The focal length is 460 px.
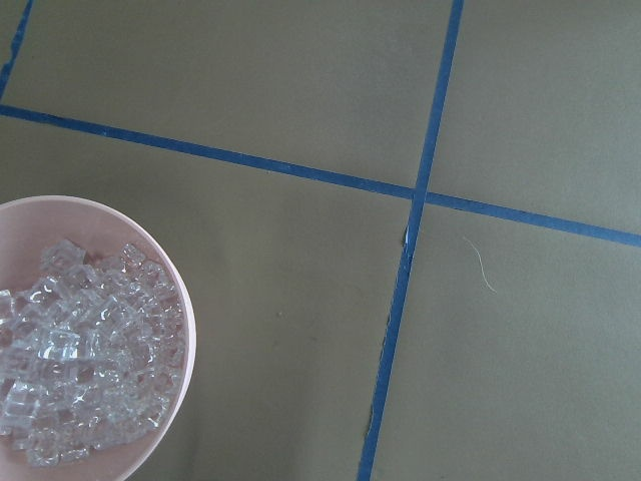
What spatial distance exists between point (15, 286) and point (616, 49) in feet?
1.832

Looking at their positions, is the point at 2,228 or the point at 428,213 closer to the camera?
the point at 2,228

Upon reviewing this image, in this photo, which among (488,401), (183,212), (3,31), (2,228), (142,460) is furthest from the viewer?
(3,31)

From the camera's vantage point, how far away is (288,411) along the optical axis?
0.378m

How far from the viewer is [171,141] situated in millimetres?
419

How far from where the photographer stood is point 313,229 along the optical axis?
0.402m

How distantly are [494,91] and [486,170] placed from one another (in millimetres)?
76

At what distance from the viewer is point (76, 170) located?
41.8cm

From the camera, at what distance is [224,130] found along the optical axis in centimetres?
42.0

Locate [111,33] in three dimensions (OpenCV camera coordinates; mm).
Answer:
(-200, -196, 441)

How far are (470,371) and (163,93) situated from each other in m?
0.365

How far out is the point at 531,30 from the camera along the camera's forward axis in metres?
0.429

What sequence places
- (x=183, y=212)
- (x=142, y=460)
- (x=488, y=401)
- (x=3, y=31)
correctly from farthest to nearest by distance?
(x=3, y=31) > (x=183, y=212) > (x=488, y=401) > (x=142, y=460)

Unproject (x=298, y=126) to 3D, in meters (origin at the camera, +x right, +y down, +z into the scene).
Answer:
(-0.021, -0.101, 0.419)

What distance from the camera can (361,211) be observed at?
40.4cm

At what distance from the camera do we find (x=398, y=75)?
16.71 inches

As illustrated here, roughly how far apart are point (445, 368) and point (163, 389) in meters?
0.222

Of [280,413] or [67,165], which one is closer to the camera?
[280,413]

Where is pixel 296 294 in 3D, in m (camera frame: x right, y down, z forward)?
(-0.021, 0.047, 0.394)

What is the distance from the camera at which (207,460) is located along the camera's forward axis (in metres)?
0.373

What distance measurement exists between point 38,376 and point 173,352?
99 mm

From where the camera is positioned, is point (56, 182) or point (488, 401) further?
point (56, 182)

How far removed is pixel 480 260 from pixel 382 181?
107mm
